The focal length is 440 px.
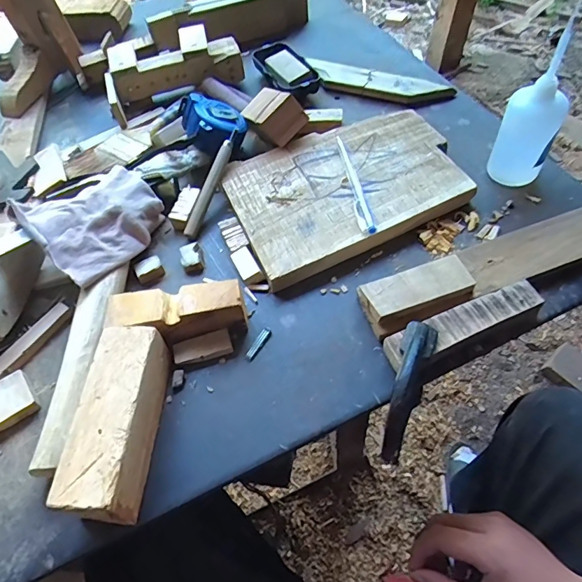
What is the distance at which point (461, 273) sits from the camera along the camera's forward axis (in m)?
0.350

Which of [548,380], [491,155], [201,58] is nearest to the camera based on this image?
[491,155]

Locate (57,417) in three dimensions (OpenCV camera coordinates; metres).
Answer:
(-0.165, 0.090, 0.308)

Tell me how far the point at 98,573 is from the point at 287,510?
1.792 ft

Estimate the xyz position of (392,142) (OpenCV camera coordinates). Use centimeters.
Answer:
(10.4, -15.2, 44.6)

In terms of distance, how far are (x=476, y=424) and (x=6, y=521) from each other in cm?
99.4

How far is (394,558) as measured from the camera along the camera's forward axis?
0.877 m

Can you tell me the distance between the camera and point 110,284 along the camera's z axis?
37.0 centimetres

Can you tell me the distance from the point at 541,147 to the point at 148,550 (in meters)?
0.512

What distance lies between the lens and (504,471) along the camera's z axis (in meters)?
0.529

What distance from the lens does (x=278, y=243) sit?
389mm

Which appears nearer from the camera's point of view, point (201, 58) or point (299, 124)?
point (299, 124)

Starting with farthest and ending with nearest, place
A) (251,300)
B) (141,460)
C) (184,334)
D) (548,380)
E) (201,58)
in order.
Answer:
(548,380), (201,58), (251,300), (184,334), (141,460)

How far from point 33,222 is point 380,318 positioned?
0.991ft

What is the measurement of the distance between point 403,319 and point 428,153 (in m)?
0.189

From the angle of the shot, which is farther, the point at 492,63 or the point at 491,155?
the point at 492,63

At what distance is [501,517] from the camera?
0.368 m

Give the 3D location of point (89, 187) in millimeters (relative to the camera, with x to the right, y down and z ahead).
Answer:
(-191, -98, 412)

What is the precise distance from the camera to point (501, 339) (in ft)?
1.113

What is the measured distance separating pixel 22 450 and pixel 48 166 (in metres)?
0.313

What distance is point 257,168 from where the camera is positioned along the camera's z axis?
1.465ft

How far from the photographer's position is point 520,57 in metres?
1.862

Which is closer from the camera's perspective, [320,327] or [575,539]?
[320,327]
